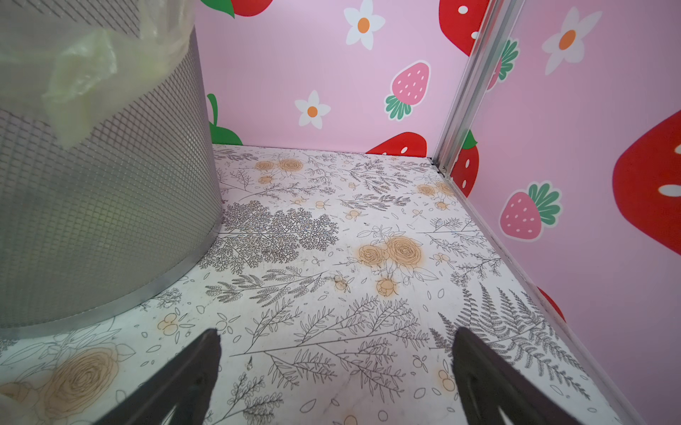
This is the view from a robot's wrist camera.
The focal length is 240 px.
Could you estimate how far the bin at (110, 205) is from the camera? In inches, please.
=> 5.8
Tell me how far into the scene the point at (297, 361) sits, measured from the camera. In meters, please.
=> 0.180
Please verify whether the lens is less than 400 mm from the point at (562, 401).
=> Yes
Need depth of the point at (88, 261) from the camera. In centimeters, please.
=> 15.7
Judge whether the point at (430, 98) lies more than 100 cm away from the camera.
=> No
